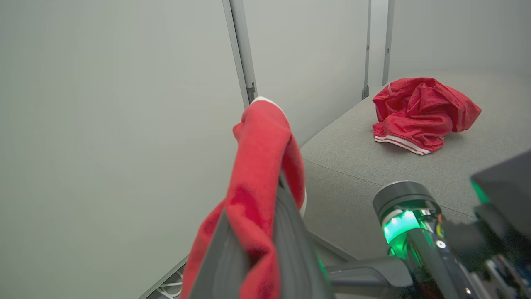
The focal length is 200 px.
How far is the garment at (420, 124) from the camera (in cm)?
41.3
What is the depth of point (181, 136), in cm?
54.5
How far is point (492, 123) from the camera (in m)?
0.452
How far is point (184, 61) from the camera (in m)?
0.513
